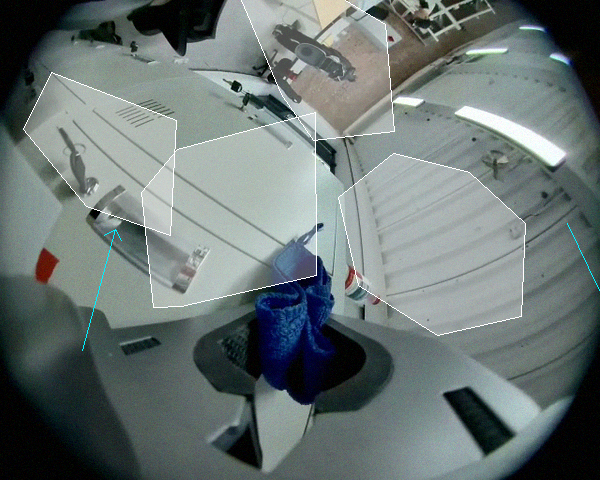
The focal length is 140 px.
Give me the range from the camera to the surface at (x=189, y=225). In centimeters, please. 10.1
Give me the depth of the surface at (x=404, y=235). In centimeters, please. 114.0
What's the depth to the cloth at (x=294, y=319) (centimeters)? 7.5
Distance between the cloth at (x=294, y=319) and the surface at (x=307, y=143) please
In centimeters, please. 298.4
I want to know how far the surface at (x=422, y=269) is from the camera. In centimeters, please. 88.0
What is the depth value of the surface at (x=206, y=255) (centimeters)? 10.1
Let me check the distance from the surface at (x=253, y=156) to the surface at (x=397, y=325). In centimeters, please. 130.0
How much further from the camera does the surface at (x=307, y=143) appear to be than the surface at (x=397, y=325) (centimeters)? 161.3
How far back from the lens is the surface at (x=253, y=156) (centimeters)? 18.5
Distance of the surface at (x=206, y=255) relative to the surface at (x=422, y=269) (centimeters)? 131.6
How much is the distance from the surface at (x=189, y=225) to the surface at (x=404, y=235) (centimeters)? 149.4
